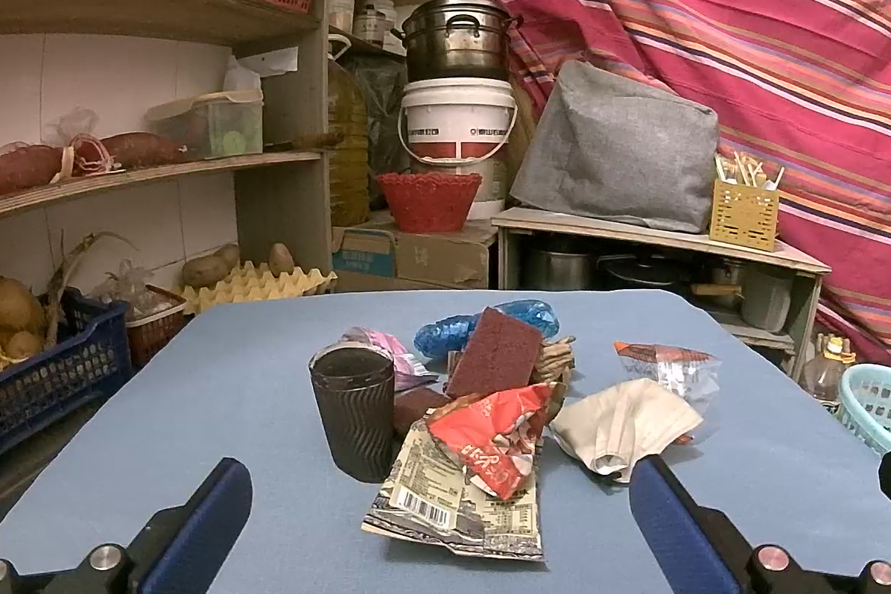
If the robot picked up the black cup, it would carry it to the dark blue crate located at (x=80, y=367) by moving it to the left in the frame.
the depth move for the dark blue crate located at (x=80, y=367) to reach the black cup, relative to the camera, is closer
